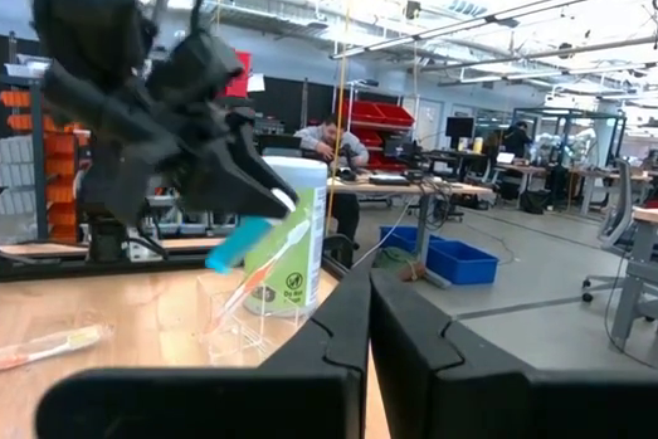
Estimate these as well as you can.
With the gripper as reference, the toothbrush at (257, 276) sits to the left.
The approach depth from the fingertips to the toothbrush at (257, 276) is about 30.9 cm.
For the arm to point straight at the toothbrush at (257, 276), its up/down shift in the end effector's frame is 17.0 cm down.
